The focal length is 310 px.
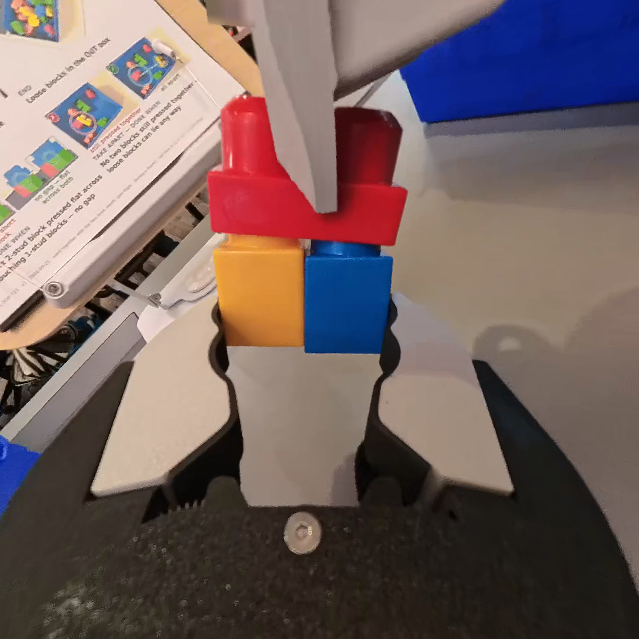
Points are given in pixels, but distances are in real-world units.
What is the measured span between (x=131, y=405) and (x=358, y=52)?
0.096 m

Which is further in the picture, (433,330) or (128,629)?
(433,330)

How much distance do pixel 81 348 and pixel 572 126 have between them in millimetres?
669

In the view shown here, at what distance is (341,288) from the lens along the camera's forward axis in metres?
0.110

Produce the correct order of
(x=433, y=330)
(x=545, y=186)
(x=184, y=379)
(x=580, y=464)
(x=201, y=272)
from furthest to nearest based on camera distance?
(x=201, y=272) → (x=545, y=186) → (x=580, y=464) → (x=433, y=330) → (x=184, y=379)

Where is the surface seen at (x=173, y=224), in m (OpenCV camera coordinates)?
(-1.492, -0.964, 3.073)

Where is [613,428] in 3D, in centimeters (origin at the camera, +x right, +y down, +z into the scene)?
(12.7, 4.7, 13.9)

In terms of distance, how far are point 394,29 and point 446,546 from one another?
0.323 feet

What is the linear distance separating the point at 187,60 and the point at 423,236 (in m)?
0.259

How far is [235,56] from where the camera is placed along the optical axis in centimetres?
28.2

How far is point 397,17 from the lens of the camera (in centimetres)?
6.6

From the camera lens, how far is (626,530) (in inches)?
4.79

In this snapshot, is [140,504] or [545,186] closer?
[140,504]

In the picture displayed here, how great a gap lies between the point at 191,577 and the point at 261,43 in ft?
0.318

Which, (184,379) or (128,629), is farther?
(184,379)

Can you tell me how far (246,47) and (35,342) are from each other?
2735 millimetres

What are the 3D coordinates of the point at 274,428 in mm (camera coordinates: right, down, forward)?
(-33, 79, 223)

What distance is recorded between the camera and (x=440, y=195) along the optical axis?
0.280m

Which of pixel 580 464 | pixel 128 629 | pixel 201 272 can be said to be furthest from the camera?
pixel 201 272

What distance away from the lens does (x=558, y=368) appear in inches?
6.38

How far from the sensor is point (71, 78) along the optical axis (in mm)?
241

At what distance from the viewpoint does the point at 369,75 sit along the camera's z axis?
72 millimetres

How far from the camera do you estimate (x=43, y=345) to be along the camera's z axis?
1638mm
